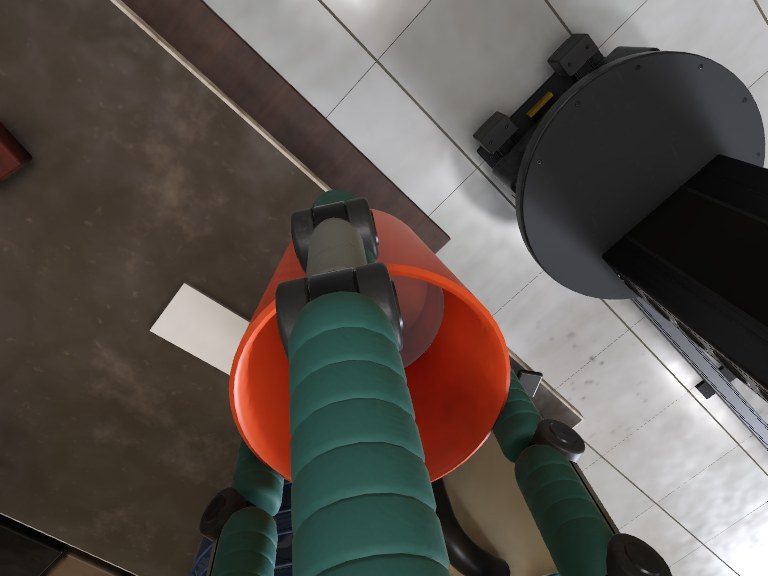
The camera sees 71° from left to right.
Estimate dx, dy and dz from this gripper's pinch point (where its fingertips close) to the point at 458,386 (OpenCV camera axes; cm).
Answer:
(3.1, 1.1, 1.6)

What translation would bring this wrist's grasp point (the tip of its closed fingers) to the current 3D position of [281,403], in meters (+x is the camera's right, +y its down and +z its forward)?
(-0.031, 0.016, 0.013)

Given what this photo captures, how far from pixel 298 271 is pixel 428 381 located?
79 mm

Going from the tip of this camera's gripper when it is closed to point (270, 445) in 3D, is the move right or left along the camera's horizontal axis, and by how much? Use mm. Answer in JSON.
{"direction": "left", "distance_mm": 31}

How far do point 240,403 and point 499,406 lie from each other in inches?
3.09

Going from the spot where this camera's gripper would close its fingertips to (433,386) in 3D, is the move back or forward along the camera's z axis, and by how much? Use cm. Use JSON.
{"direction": "forward", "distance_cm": 2.9}

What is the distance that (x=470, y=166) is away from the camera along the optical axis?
1.13m

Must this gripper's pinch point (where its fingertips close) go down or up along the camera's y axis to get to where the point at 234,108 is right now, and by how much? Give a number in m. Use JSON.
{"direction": "up", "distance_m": 0.165}

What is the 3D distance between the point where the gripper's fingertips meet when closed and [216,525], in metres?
0.07

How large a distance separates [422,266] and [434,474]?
0.07 meters

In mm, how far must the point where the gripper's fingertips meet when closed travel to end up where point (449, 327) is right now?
44

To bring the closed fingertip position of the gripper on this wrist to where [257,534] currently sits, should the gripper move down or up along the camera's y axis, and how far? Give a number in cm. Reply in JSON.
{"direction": "down", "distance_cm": 4.2}

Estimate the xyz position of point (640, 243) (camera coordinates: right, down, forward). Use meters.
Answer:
(0.441, -0.076, 0.917)

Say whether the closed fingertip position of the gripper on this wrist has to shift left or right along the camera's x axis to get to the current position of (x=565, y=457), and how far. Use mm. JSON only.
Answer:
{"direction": "right", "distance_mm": 56}

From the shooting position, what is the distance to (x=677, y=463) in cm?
158.5

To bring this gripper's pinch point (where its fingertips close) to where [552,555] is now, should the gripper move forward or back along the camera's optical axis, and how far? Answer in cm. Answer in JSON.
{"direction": "back", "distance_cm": 4.4}

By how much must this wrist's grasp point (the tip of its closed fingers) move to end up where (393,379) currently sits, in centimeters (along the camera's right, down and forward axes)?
(0.6, -1.3, -10.8)

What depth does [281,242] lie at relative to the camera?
0.47 m

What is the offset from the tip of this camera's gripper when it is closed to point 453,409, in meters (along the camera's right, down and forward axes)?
(0.029, 0.018, 0.013)

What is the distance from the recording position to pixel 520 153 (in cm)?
99.8
